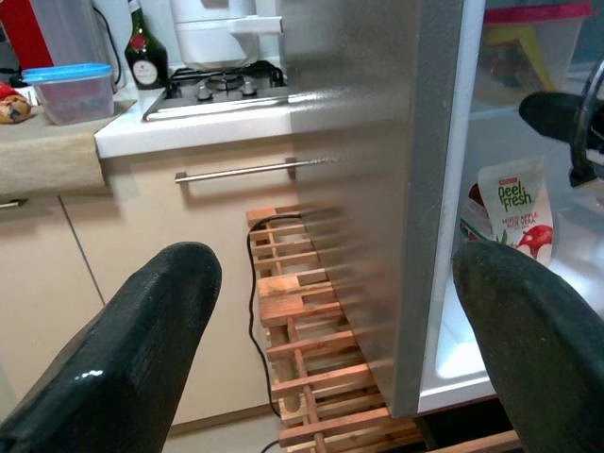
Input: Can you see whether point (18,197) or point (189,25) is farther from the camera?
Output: point (189,25)
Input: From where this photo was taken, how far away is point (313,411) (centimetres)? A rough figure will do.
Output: about 34 cm
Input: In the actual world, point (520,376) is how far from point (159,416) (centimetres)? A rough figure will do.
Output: about 7 cm
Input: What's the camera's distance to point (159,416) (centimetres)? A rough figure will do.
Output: about 7 cm
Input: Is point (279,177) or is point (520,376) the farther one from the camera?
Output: point (279,177)
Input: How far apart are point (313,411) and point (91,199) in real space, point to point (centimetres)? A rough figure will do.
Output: about 51 cm
